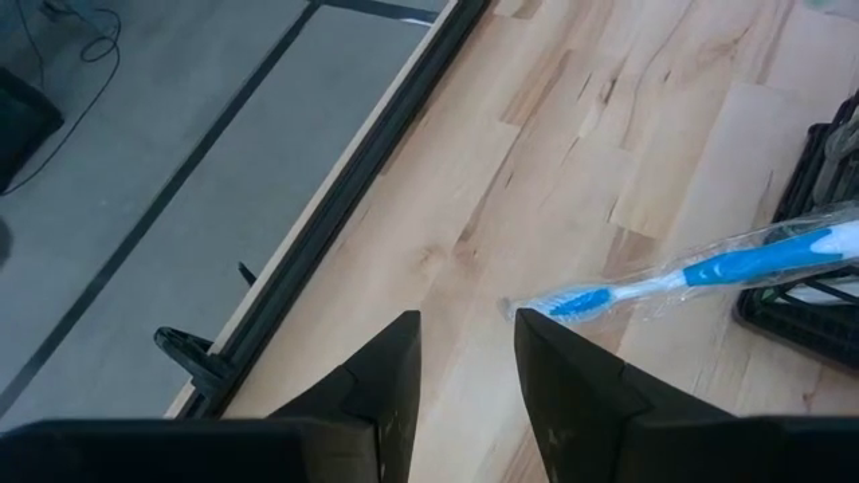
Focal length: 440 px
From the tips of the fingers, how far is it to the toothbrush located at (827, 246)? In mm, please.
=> 154 mm
